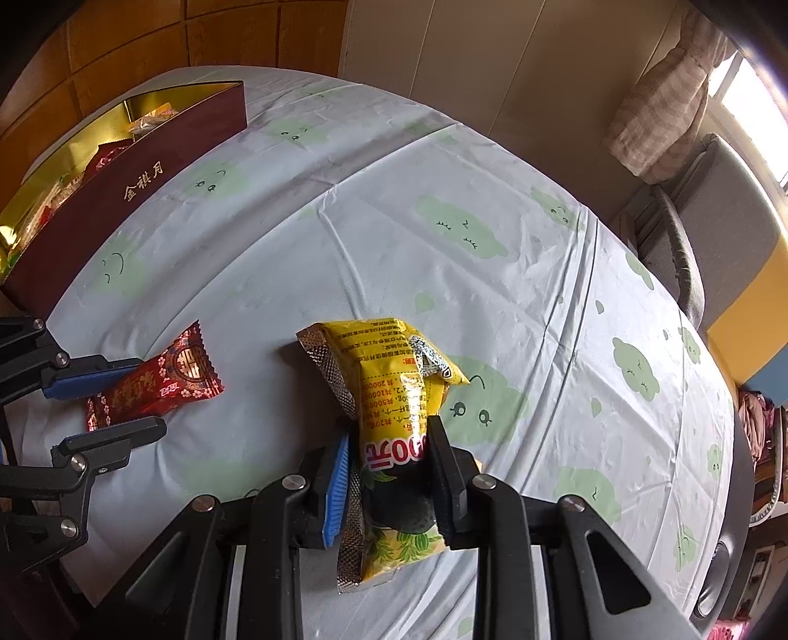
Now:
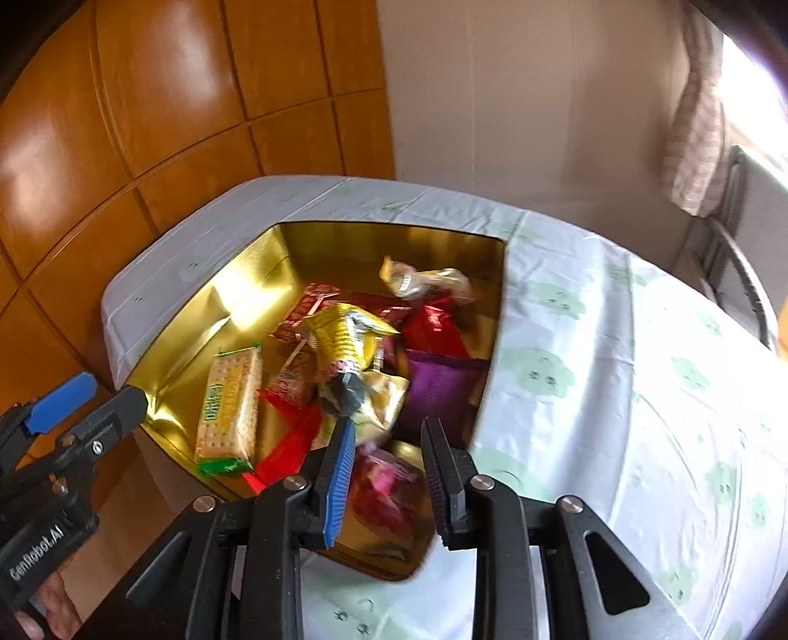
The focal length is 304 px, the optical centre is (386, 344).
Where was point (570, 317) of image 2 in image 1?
[294, 142]
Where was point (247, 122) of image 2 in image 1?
[185, 21]
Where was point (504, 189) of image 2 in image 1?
[439, 107]
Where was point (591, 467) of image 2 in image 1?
[188, 262]
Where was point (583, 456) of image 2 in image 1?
[189, 250]
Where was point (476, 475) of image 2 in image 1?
on the gripper
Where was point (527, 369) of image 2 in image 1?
[202, 177]
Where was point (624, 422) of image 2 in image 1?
[267, 229]
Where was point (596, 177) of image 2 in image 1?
[540, 113]
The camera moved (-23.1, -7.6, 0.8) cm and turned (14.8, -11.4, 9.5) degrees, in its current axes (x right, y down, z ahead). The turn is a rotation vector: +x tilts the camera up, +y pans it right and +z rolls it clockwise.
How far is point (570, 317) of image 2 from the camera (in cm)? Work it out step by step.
Match in image 1: (294, 142)
Lens distortion: too large to triangulate
Depth by eye ≈ 25.3 cm
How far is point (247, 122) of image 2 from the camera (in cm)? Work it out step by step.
Match in image 1: (185, 21)
Lens distortion: too large to triangulate
Depth by eye ≈ 65.5 cm
